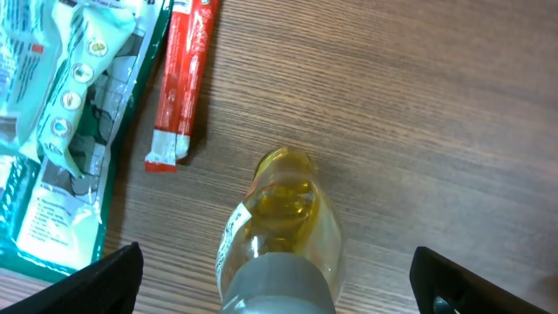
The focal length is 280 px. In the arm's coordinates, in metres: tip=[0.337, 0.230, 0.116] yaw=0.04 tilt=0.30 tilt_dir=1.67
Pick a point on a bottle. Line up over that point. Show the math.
Bottle: pixel (280, 269)
Spot straight below the gripper: (275, 260)
Gap right in the image ≈ 0.001 m
Gap up in the image ≈ 0.005 m, ignoring height (the point only appears below the landing spot because of the viewpoint)
Image right, in the arm's axes = (cos(yaw), sin(yaw)) = (cos(0.04), sin(0.04)) = (0.999, 0.040)
Image up, in the arm's axes = (-sin(yaw), cos(yaw)) = (-0.040, 0.999)
Move = gap right × image right + gap up × image up = 0.001 × (0.999, 0.040) + 0.005 × (-0.040, 0.999) = (0.001, 0.005) m
Goal = tip + move = (0.337, 0.230) + (0.001, 0.005) = (0.338, 0.235) m
Length of the move = √(0.001² + 0.005²) = 0.005 m
Already lined up (within 0.02 m)? 0.005 < 0.02, so yes
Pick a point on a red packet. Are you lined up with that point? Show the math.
Red packet: pixel (194, 12)
Spot straight below the gripper: (275, 260)
Gap right in the image ≈ -0.060 m
Gap up in the image ≈ 0.121 m
Image right, in the arm's axes = (cos(yaw), sin(yaw)) = (cos(0.04), sin(0.04)) = (0.999, 0.040)
Image up, in the arm's axes = (-sin(yaw), cos(yaw)) = (-0.040, 0.999)
Move = gap right × image right + gap up × image up = -0.060 × (0.999, 0.040) + 0.121 × (-0.040, 0.999) = (-0.065, 0.118) m
Goal = tip + move = (0.337, 0.230) + (-0.065, 0.118) = (0.272, 0.348) m
Length of the move = √((-0.065)² + 0.118²) = 0.135 m
Lined up (within 0.02 m)? 0.135 ≥ 0.02, so no
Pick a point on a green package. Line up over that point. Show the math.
Green package: pixel (55, 206)
Spot straight below the gripper: (275, 260)
Gap right in the image ≈ -0.176 m
Gap up in the image ≈ -0.021 m, ignoring height (the point only appears above the landing spot because of the viewpoint)
Image right, in the arm's axes = (cos(yaw), sin(yaw)) = (cos(0.04), sin(0.04)) = (0.999, 0.040)
Image up, in the arm's axes = (-sin(yaw), cos(yaw)) = (-0.040, 0.999)
Move = gap right × image right + gap up × image up = -0.176 × (0.999, 0.040) + (-0.021) × (-0.040, 0.999) = (-0.175, -0.028) m
Goal = tip + move = (0.337, 0.230) + (-0.175, -0.028) = (0.162, 0.202) m
Length of the move = √((-0.175)² + (-0.028)²) = 0.177 m
Already lined up (within 0.02 m)? 0.177 ≥ 0.02, so no
